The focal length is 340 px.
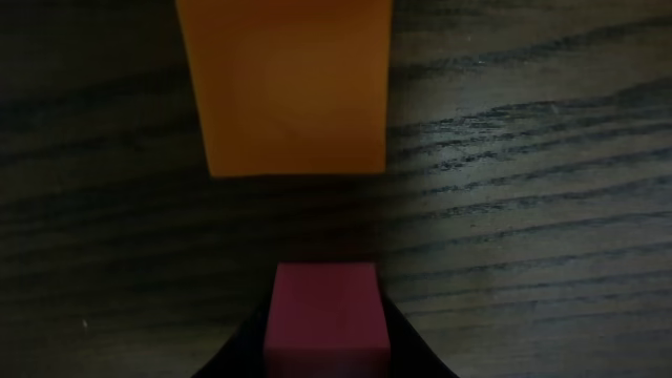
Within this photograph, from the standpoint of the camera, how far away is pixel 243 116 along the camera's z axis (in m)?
0.045

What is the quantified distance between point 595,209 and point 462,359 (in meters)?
0.060

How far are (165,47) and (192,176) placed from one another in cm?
2.8

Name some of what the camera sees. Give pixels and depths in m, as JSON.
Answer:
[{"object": "red cube", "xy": [323, 316], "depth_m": 0.076}, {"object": "orange cube", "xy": [285, 84], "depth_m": 0.043}]

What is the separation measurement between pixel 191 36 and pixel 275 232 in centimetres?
5.4

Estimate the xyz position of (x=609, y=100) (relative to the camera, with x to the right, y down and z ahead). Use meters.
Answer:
(0.059, -0.019, 0.071)

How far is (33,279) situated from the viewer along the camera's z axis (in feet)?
0.302

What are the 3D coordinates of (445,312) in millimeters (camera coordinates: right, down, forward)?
(34, 35, 98)

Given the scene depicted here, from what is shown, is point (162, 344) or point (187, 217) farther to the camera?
point (162, 344)

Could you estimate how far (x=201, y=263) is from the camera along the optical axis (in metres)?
0.090

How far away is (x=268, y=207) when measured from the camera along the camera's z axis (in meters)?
0.082

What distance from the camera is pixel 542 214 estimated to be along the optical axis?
83 millimetres

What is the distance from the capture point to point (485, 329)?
101 mm

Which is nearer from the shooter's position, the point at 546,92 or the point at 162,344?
the point at 546,92

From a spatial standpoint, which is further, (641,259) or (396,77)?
(641,259)

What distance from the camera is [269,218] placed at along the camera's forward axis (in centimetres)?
8.4

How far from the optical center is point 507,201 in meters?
0.082

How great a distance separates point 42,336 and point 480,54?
0.141 m
